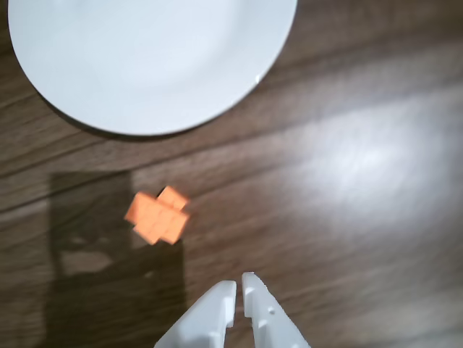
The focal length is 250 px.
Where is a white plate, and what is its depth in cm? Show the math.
Pixel: (145, 58)
Edges: (22, 68), (269, 68)
Span in the image = 269 - 22 = 247 px
Physical span ≈ 16.3 cm
Depth = focal length × physical span / span in the image = 250 × 16.3 / 247 = 16.5 cm
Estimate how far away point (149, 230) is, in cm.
15.3
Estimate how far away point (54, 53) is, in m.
0.172
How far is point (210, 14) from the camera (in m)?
0.173
